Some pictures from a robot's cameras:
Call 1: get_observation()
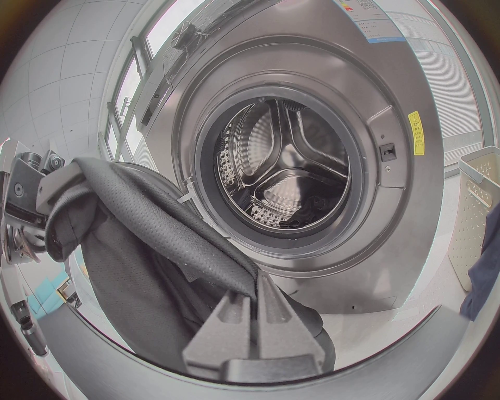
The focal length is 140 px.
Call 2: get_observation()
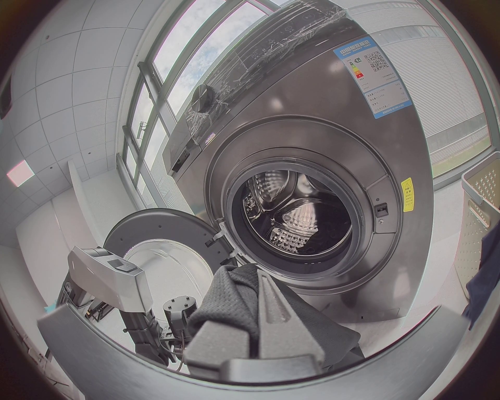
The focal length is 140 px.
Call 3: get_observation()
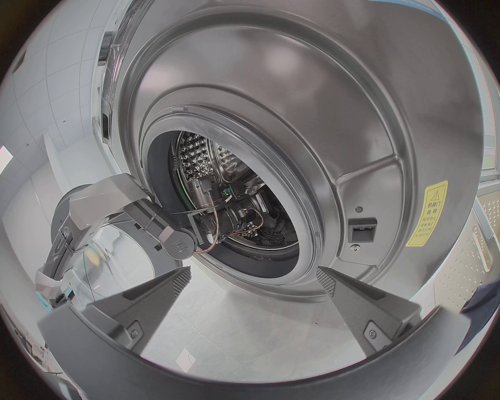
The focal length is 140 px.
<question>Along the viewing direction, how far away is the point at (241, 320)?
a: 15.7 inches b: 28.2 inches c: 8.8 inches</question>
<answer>a</answer>
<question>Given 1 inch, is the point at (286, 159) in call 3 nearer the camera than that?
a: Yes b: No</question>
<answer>b</answer>
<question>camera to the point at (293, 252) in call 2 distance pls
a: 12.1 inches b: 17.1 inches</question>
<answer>b</answer>
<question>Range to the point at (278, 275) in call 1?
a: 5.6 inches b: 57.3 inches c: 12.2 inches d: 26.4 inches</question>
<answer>c</answer>
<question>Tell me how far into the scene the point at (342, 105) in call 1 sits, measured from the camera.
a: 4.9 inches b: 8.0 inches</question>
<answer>a</answer>
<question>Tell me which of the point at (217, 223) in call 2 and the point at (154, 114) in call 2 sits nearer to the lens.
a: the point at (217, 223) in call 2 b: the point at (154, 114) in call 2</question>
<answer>a</answer>
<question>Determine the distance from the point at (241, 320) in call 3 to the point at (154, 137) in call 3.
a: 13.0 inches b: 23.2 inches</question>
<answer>b</answer>
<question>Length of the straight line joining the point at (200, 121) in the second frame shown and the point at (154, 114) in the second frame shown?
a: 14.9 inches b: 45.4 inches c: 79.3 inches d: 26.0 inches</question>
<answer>c</answer>
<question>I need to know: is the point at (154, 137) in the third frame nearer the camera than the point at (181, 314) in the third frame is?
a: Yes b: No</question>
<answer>a</answer>
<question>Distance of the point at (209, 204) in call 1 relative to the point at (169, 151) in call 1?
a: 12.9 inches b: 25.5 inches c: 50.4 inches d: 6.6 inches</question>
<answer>d</answer>
